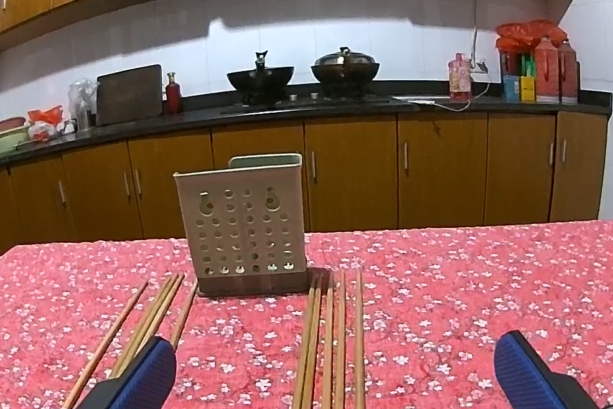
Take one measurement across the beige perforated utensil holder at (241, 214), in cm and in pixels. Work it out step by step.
Real span ≈ 12.5 cm
Edges: (185, 228), (303, 222)
Apparent span = sqrt((303 - 185)^2 + (228 - 222)^2) = 118 px
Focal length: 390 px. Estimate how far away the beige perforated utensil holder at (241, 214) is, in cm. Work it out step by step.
Depth = focal length * real span / apparent span = 390 * 12.5 / 118 = 41.3 cm
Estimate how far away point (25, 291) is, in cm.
40.3
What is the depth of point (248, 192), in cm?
37.3
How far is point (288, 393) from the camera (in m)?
0.27
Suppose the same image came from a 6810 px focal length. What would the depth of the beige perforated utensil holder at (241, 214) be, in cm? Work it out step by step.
Depth = focal length * real span / apparent span = 6810 * 12.5 / 118 = 721.4 cm
